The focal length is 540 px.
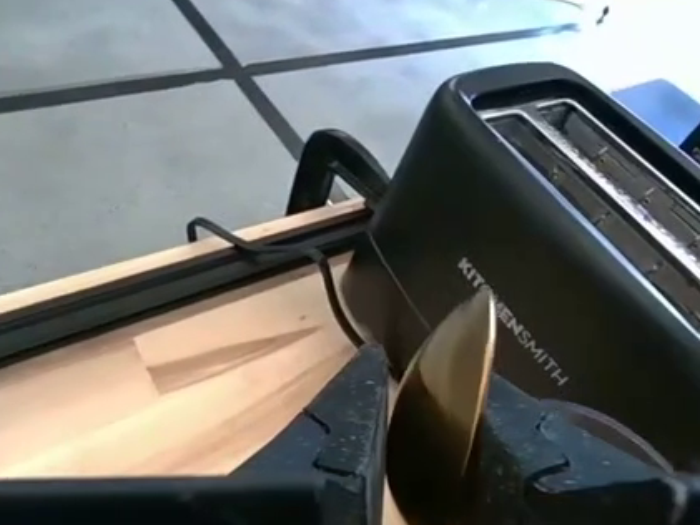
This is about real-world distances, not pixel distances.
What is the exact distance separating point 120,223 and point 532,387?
51.70 inches

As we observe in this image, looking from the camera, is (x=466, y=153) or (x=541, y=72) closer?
(x=466, y=153)

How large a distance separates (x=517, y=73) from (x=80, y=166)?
1428 mm

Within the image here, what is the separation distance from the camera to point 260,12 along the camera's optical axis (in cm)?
228.1

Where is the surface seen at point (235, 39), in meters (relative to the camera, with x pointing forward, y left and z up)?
(2.098, 0.442, 0.861)

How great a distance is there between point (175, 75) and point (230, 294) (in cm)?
169.1

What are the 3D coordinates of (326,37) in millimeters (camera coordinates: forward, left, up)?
(2303, 99, 954)

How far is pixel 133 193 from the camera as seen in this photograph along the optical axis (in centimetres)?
144.4

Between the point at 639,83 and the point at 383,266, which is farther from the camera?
the point at 639,83

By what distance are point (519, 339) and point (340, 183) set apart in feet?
0.735

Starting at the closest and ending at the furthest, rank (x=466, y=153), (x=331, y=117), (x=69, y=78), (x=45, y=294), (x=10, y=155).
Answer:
(x=466, y=153) → (x=45, y=294) → (x=10, y=155) → (x=69, y=78) → (x=331, y=117)

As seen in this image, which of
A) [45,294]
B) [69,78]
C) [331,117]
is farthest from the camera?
[331,117]

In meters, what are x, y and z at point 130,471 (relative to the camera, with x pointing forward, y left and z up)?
(0.260, 0.107, -0.102)

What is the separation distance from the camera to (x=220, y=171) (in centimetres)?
158.8

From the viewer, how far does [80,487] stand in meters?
0.035

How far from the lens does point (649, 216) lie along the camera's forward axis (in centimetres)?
24.6

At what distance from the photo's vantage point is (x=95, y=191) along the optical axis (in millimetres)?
1409

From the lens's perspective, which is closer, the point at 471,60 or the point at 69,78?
the point at 69,78

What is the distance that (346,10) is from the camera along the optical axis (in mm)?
2508

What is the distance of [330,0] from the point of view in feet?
8.274

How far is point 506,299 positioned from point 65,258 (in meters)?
1.254

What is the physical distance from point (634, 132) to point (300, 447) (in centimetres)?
28.6

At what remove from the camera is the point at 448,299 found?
275 mm
